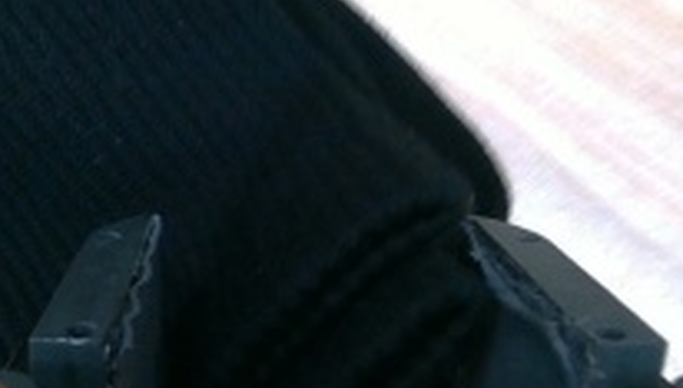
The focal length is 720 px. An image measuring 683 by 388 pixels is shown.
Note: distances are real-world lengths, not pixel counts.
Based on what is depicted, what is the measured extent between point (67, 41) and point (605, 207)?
0.096 metres

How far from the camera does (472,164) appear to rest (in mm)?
134

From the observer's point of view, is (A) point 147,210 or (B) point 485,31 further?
(B) point 485,31

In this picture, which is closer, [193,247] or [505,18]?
[193,247]

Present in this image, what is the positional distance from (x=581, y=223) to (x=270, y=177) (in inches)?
2.31

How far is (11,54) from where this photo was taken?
111mm

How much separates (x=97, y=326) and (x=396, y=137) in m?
0.053

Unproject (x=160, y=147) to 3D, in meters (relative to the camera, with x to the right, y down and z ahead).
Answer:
(-0.028, -0.007, 0.110)

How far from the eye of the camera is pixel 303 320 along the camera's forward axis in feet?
0.314

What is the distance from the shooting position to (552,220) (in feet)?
0.435

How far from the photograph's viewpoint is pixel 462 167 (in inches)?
5.19

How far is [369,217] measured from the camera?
9.8 cm

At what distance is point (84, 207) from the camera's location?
0.355ft

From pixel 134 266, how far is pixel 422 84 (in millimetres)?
72

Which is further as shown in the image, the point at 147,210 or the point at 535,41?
the point at 535,41

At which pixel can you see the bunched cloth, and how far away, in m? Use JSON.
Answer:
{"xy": [114, 77], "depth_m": 0.112}

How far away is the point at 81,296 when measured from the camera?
0.076 m

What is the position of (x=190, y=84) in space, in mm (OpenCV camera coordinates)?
(-24, -17, 112)
